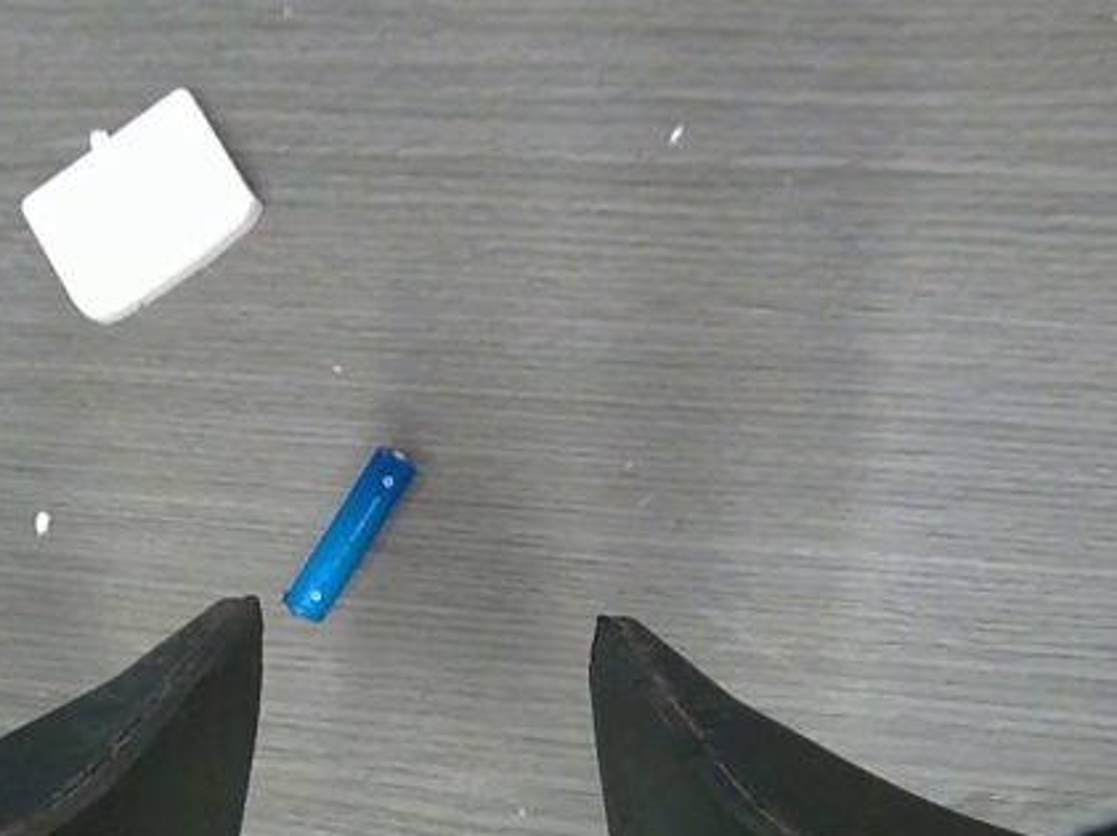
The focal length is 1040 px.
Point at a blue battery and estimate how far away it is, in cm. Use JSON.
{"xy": [388, 476], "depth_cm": 23.1}
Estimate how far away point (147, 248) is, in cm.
23.8
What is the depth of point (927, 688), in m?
0.229
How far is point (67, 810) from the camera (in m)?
0.077
